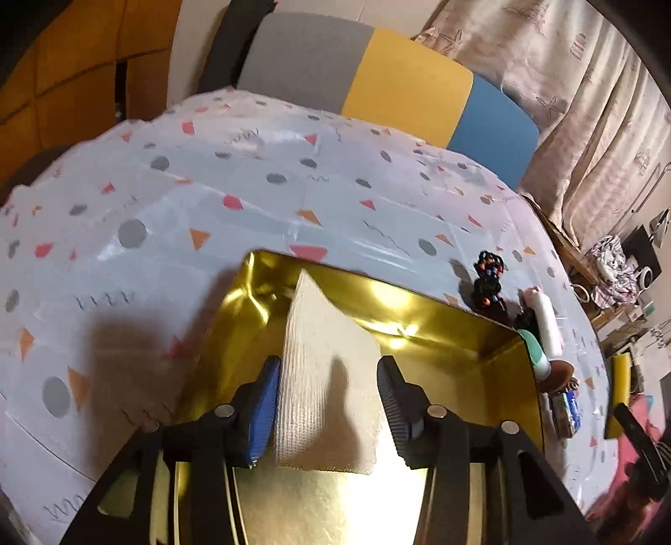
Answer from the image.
depth separation the surface at (393, 504) to the surface at (288, 168) (meters): 0.214
the surface at (194, 317) observed depth (meters): 0.179
range the surface at (393, 504) to the surface at (202, 234) (meters): 0.282
the surface at (518, 411) range from camera (meters): 0.181
closest between the surface at (489, 144) and the surface at (202, 234): surface at (202, 234)
the surface at (501, 152) distance from lens (meters): 0.704
